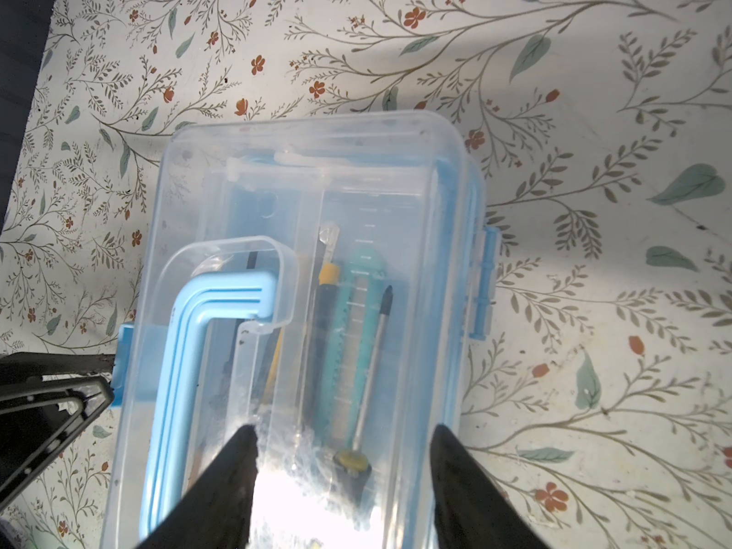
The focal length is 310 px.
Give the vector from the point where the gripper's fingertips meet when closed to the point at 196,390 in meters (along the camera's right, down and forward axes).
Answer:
(-0.066, -0.001, 0.035)

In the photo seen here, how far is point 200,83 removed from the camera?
0.999 ft

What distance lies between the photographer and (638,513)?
183 millimetres

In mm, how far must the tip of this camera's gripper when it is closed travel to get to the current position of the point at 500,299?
152

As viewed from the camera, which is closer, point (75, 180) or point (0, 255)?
point (75, 180)

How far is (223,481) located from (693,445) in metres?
0.235

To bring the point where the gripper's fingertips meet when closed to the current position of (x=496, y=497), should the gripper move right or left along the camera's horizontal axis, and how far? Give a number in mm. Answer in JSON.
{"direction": "right", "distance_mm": 36}

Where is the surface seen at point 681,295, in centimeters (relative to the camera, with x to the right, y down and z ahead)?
(17.2, 1.0, 18.3)

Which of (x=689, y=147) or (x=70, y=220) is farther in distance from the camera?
(x=70, y=220)

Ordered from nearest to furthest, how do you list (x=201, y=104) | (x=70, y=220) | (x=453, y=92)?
1. (x=453, y=92)
2. (x=201, y=104)
3. (x=70, y=220)

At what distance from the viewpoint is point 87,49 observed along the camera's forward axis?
1.214 feet

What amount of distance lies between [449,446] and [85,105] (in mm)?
532

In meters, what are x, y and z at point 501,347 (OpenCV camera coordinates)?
(0.087, 0.044, 0.207)

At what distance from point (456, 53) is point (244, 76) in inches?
7.64

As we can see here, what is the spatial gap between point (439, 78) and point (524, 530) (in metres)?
0.249

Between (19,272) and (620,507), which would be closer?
(620,507)

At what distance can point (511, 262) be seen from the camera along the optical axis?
0.683 ft

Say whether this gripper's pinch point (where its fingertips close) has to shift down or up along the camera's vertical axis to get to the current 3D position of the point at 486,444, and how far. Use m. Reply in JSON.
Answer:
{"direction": "down", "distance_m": 0.054}

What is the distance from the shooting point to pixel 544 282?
0.663ft

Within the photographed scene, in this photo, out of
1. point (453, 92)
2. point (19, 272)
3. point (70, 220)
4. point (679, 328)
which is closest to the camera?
point (679, 328)

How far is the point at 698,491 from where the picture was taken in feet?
0.578

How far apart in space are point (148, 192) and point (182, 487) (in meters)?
0.297

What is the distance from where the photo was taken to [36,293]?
1.215 feet

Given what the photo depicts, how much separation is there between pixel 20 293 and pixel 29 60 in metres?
0.339

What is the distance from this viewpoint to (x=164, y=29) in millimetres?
326

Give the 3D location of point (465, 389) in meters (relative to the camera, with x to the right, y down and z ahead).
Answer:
(0.065, 0.071, 0.212)

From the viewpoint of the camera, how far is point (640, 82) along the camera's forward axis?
0.636ft
